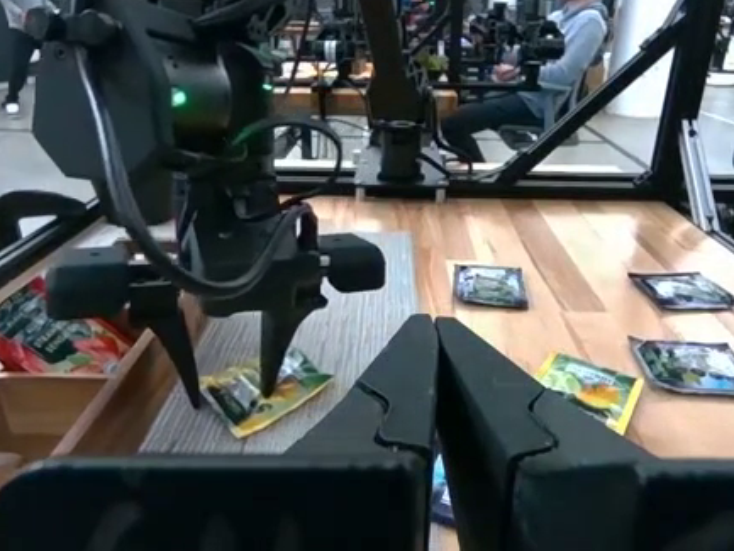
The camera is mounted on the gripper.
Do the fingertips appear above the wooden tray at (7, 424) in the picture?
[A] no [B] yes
B
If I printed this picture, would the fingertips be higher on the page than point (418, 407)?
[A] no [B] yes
B
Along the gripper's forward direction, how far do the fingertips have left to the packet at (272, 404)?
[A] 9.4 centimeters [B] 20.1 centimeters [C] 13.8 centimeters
B
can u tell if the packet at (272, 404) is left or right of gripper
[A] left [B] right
A
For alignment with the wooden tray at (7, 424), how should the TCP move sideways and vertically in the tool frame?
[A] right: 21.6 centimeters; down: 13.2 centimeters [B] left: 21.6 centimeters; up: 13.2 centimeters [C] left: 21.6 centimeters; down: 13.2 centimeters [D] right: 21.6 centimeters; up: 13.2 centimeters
C
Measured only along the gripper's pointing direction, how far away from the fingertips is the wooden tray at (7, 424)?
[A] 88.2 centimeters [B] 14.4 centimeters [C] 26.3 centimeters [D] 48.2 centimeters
B
